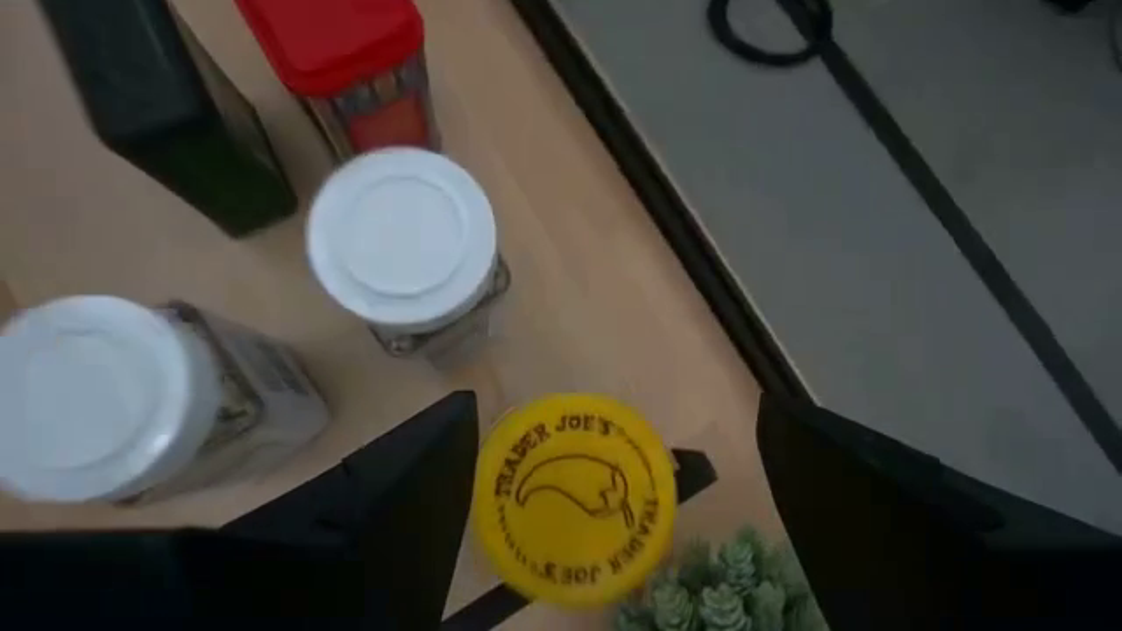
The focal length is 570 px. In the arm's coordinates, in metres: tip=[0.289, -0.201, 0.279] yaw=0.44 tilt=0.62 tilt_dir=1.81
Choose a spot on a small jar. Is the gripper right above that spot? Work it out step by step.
Small jar: at (404, 242)
Spot straight below the gripper: (546, 439)
Error right in the picture ≈ -0.046 m
Error up in the picture ≈ 0.041 m
Picture right, in the arm's axes = (cos(yaw), sin(yaw)) = (cos(0.44), sin(0.44)) = (0.905, 0.426)
Picture up, in the arm's axes = (-sin(yaw), cos(yaw)) = (-0.426, 0.905)
Move = error right × picture right + error up × picture up = -0.046 × (0.905, 0.426) + 0.041 × (-0.426, 0.905) = (-0.059, 0.018) m
Target = tip + move = (0.289, -0.201) + (-0.059, 0.018) = (0.230, -0.183) m
Distance to move = √((-0.059)² + 0.018²) = 0.062 m
Lined up (within 0.02 m)? 0.062 ≥ 0.02, so no
